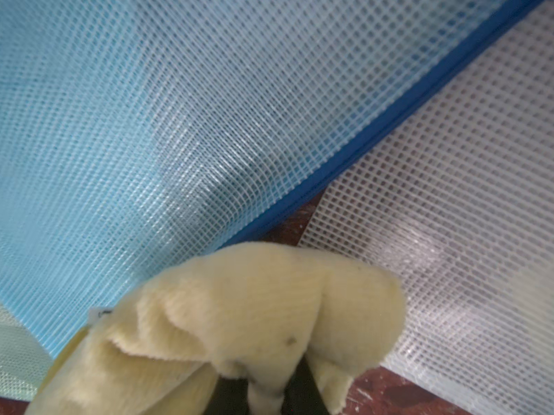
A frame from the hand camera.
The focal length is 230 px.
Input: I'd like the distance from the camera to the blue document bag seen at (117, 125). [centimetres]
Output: 10.0 centimeters
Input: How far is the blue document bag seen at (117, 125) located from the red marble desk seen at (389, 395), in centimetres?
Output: 18.7 centimeters
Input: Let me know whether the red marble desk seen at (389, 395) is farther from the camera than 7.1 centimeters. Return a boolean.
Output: True
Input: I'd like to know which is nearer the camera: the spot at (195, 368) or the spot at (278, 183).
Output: The spot at (195, 368)
